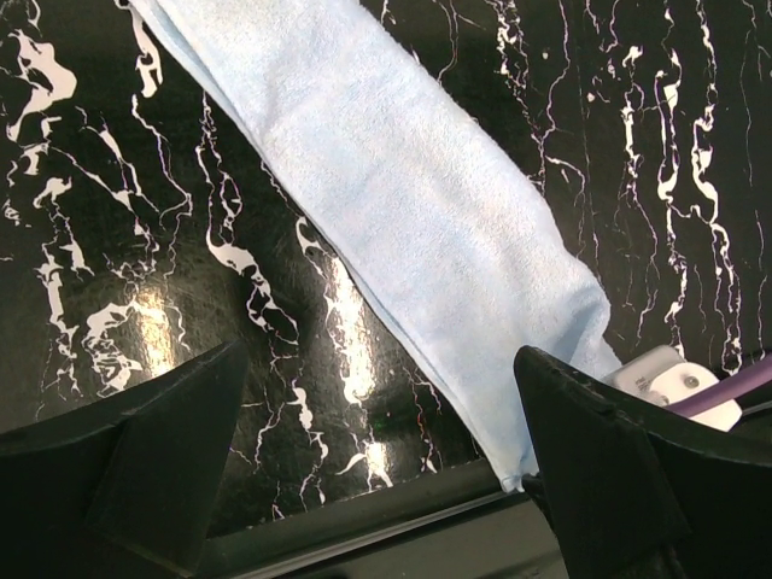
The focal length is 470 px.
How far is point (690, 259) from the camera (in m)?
0.397
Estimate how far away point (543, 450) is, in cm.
12.4
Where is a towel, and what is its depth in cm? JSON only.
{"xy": [443, 234], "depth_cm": 32.3}
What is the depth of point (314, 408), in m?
0.312
